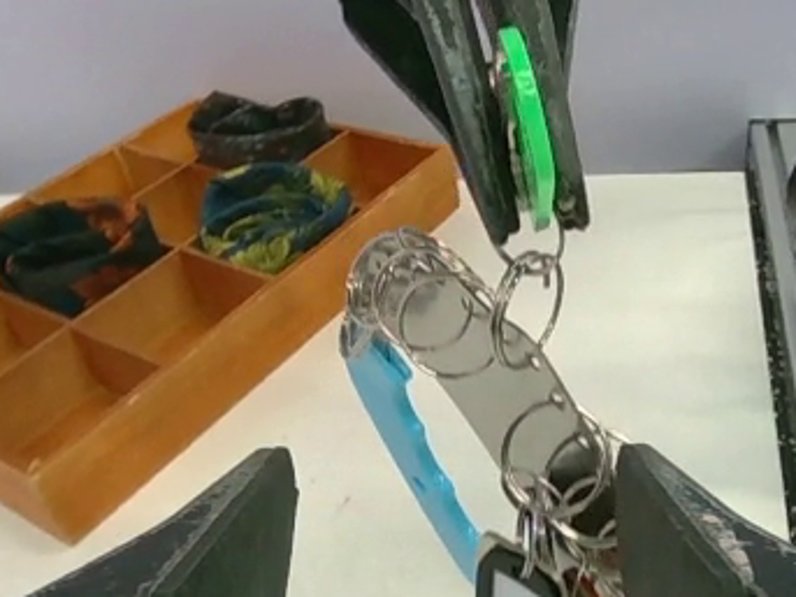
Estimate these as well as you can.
Q1. Taking x to grow rightward, would the offset dx = x_centre - x_object for the wooden tray at x=52, y=412 be negative or positive?
A1. Positive

Q2. After a top-bottom mirror of this image, would the green key tag at x=537, y=161 sit in the right or left half?
A2. Right

